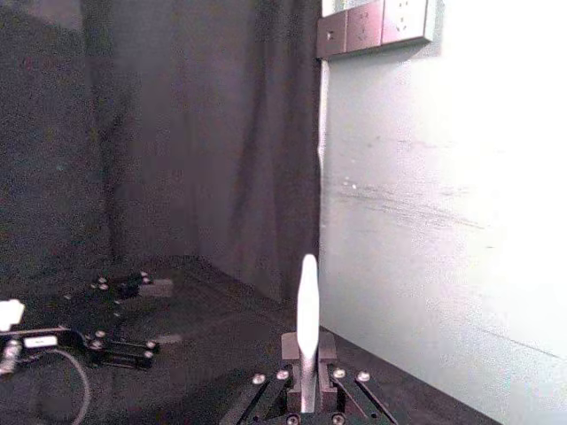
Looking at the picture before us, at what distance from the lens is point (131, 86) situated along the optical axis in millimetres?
700

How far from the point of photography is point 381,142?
76.5cm

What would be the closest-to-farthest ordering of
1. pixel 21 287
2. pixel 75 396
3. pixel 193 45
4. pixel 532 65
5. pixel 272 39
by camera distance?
pixel 75 396 → pixel 532 65 → pixel 21 287 → pixel 193 45 → pixel 272 39

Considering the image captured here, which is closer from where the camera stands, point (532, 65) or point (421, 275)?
point (532, 65)

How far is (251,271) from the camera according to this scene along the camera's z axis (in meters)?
0.914

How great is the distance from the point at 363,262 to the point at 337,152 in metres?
0.275

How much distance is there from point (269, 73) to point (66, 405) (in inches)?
28.27

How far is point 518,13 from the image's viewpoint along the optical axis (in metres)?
0.556

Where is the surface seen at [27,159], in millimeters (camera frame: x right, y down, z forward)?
(-464, -98, 629)

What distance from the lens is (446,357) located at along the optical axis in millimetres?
706

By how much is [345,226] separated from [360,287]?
15.3cm

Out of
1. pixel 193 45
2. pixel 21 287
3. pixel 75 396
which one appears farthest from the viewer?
pixel 193 45

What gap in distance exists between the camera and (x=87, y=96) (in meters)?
0.659

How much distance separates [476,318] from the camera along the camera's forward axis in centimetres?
65.6

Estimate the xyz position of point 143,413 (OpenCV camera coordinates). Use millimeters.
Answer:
(-145, 207, 358)

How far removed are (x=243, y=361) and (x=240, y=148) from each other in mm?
520

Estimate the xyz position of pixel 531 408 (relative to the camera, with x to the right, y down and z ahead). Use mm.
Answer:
(433, 341, 605)

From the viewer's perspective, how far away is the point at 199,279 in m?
0.713

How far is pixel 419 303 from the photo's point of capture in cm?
73.7

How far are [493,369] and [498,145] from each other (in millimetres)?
411

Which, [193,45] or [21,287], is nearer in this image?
[21,287]

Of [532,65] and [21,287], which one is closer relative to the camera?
[532,65]

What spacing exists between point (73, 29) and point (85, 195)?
0.305 metres
